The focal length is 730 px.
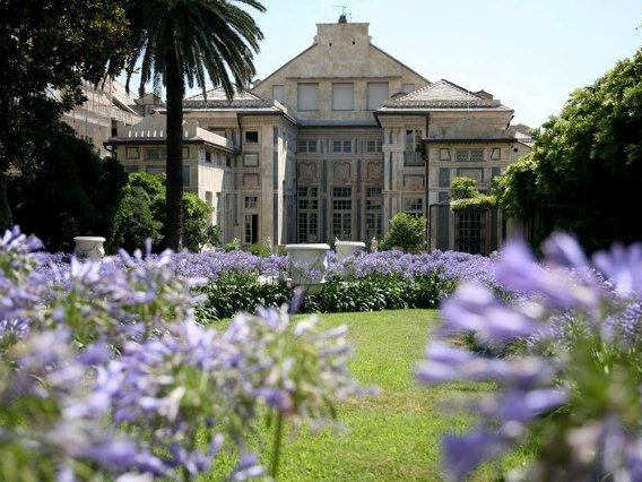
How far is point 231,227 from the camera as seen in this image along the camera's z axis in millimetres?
43096

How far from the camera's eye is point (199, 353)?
1502 millimetres

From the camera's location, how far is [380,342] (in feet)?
37.7

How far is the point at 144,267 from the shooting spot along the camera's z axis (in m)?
2.54

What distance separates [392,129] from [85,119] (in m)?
17.4

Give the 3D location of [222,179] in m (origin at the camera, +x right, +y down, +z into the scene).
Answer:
(-5.52, -3.44, 41.01)

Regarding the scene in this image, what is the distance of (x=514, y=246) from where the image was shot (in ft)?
3.85

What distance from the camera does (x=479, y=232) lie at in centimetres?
2924

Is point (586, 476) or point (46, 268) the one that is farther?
point (46, 268)

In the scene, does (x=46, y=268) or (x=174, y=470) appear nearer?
(x=174, y=470)

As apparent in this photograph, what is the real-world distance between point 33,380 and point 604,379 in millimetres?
3294

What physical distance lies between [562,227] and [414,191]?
93.1ft

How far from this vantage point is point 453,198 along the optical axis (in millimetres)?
35022

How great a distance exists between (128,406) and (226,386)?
0.20 meters

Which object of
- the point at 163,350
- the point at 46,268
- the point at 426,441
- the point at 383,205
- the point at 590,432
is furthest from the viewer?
the point at 383,205

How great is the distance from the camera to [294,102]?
5041 centimetres

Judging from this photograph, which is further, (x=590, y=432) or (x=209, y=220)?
(x=209, y=220)

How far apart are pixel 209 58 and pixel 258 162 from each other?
76.2ft

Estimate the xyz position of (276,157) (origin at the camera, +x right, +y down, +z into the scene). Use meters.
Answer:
(-2.64, -4.92, 43.43)

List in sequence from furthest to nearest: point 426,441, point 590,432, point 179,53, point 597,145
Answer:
point 179,53
point 597,145
point 426,441
point 590,432

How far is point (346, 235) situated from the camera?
1937 inches

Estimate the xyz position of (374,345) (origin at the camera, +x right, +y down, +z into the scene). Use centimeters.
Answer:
(82, 159, 1111)

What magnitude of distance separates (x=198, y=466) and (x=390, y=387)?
6532 millimetres
